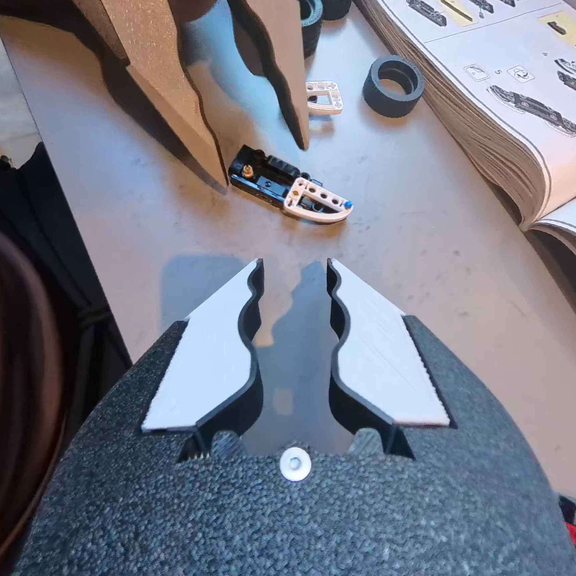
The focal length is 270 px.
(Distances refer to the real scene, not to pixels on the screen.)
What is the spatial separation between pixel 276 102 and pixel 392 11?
12.0 cm

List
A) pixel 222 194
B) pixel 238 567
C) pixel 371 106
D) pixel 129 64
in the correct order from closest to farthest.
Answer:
pixel 238 567
pixel 129 64
pixel 222 194
pixel 371 106

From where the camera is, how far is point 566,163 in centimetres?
17.2

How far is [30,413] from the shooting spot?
0.587ft

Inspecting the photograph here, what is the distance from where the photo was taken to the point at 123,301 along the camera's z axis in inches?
6.02

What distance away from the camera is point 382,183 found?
0.19 metres

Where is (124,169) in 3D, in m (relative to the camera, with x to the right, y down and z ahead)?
(-0.100, -0.072, 0.171)

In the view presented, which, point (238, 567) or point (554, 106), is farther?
point (554, 106)

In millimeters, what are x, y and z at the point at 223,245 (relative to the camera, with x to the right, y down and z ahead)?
(-39, -25, 167)

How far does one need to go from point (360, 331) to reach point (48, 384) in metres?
0.23

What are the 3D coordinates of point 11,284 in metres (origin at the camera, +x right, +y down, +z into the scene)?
(-0.186, -0.002, 0.190)

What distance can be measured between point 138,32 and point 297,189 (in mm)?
96

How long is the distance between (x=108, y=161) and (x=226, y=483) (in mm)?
192

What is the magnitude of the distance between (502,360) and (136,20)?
0.26 metres

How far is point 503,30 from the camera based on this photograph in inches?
8.58

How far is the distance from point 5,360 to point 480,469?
231mm

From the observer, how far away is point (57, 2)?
0.591ft

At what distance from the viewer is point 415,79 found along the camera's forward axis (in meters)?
0.20

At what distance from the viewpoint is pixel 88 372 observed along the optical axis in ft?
0.73

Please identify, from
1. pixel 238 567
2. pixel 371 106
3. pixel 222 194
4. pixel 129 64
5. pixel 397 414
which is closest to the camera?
pixel 238 567

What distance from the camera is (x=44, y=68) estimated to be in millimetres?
180

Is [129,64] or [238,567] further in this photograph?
[129,64]

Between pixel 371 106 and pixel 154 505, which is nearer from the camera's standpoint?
pixel 154 505
